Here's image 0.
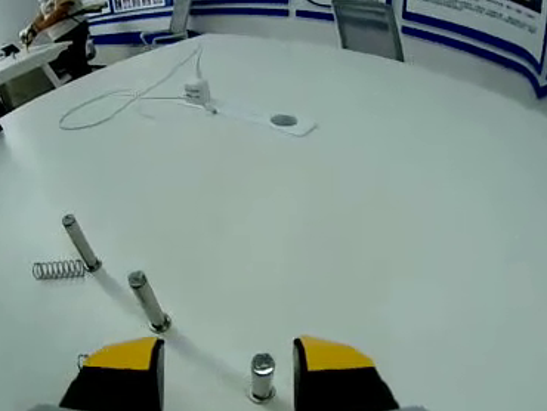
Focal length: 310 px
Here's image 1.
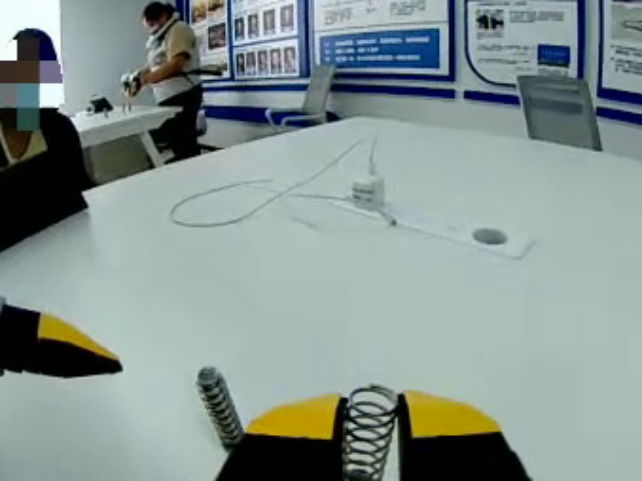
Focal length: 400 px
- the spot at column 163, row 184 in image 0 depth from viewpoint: 338 millimetres
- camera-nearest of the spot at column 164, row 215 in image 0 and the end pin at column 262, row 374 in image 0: the end pin at column 262, row 374 in image 0
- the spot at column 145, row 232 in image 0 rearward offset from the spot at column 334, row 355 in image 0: 185 millimetres
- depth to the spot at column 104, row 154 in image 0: 391 millimetres
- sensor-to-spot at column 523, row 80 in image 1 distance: 1145 millimetres
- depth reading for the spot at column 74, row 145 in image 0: 413 millimetres
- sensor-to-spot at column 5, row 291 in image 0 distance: 204 millimetres
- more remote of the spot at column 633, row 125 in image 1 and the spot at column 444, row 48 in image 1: the spot at column 444, row 48 in image 1
